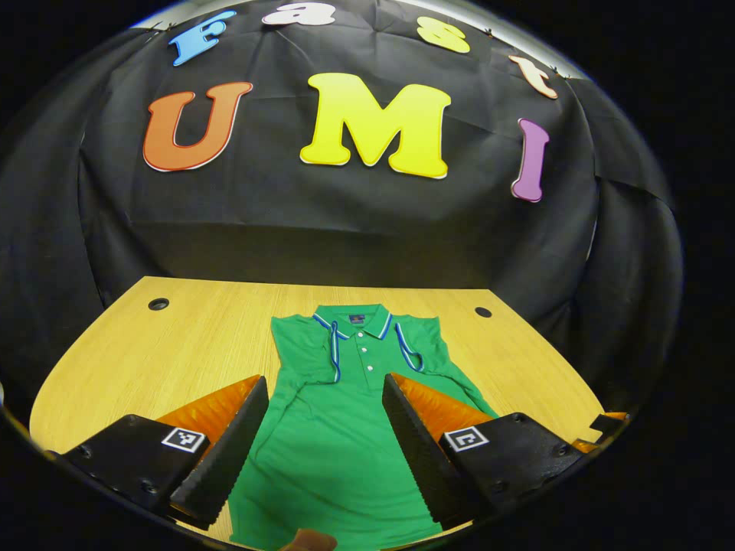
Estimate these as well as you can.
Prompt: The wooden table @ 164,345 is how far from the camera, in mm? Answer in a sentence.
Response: The camera sees the wooden table @ 164,345 at a depth of 305mm.

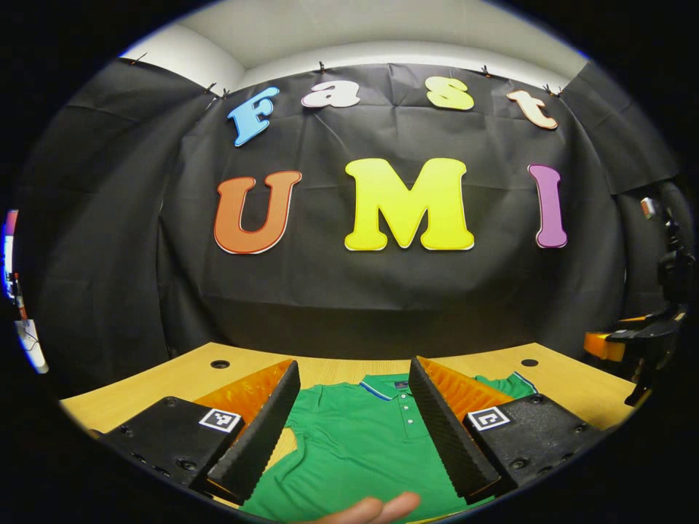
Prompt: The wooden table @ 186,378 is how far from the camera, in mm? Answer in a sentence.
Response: The camera sees the wooden table @ 186,378 at a depth of 368mm.

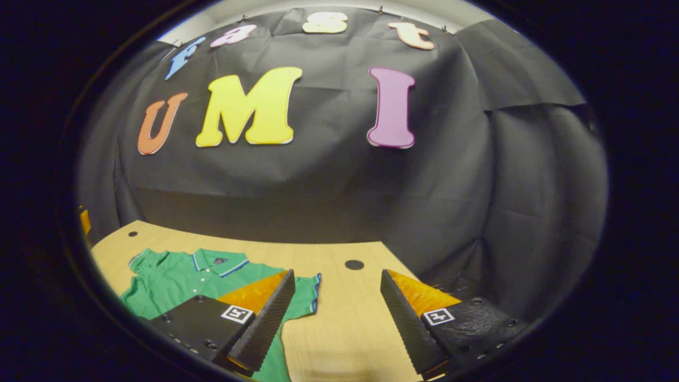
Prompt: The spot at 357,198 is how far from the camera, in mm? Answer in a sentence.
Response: The camera sees the spot at 357,198 at a depth of 531mm.

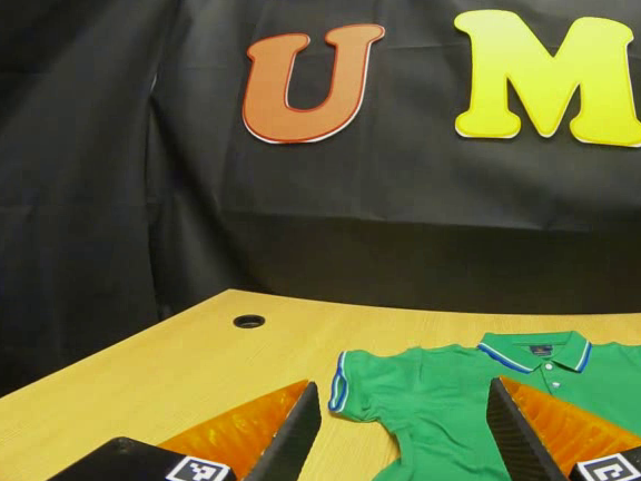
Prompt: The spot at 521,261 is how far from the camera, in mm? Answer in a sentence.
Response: The camera sees the spot at 521,261 at a depth of 510mm.

